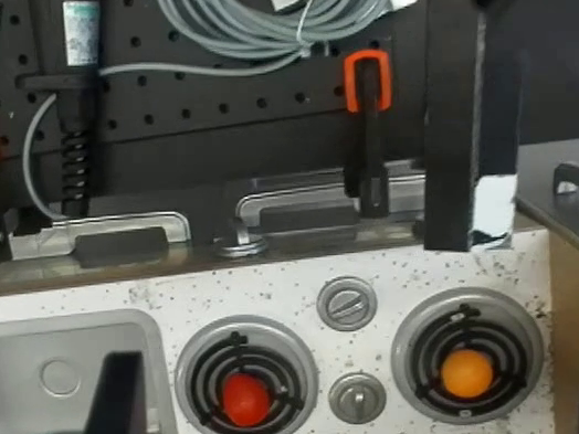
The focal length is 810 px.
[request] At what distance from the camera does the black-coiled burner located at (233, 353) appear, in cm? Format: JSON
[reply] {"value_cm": 72.7}
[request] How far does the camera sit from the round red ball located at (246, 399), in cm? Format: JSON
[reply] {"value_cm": 70.4}
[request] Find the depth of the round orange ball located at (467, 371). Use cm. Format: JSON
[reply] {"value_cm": 70.7}
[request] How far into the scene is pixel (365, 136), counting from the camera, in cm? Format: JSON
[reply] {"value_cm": 53.1}
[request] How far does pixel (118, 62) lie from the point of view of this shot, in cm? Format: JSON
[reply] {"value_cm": 53.1}
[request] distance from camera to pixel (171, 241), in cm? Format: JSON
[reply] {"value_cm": 84.1}
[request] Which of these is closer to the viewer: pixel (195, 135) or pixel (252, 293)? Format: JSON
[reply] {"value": "pixel (195, 135)"}
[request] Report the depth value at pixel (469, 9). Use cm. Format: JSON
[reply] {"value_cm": 52.8}
